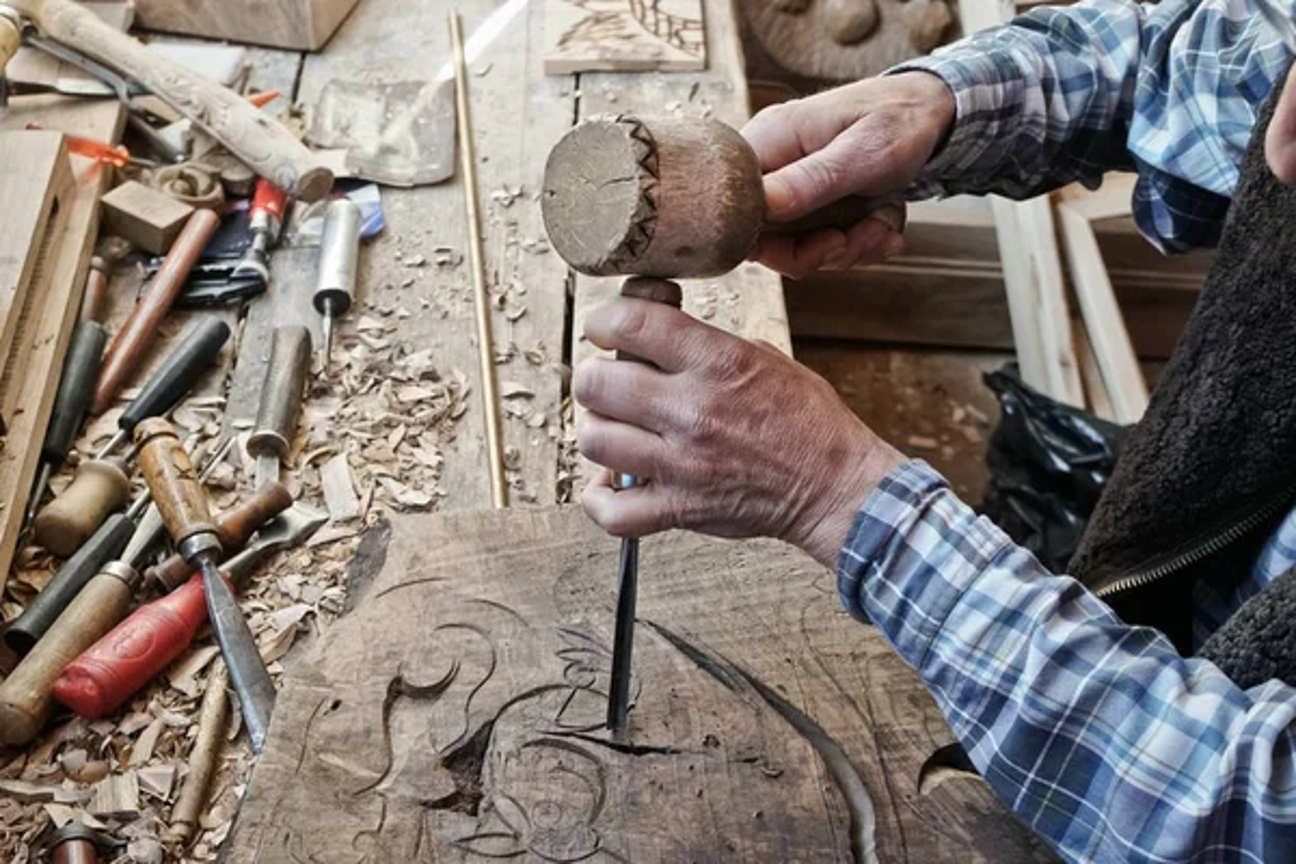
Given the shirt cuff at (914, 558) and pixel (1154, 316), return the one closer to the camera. shirt cuff at (914, 558)
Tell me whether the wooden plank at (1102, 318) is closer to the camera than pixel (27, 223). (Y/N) N.
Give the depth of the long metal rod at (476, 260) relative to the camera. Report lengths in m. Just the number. 1.5
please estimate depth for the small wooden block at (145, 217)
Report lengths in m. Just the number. 1.4
